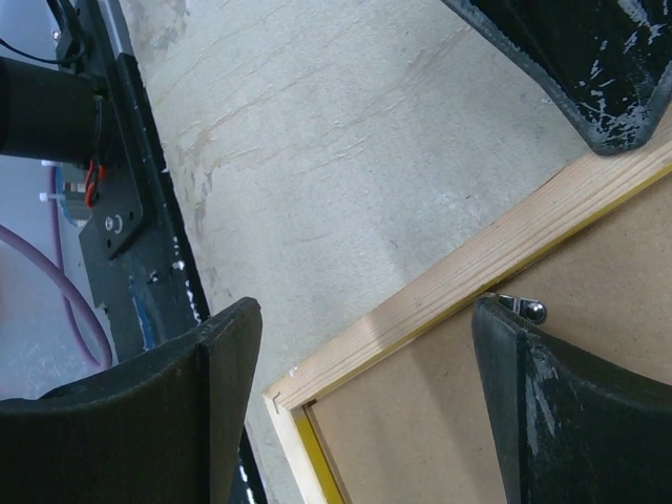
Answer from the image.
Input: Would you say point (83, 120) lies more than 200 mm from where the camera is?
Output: yes
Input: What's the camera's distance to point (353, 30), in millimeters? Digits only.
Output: 199
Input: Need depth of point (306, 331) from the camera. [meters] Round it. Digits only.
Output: 0.22
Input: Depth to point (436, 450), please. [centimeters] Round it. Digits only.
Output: 16
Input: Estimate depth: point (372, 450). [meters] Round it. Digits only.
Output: 0.18
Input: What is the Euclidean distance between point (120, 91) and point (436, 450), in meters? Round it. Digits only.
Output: 0.32
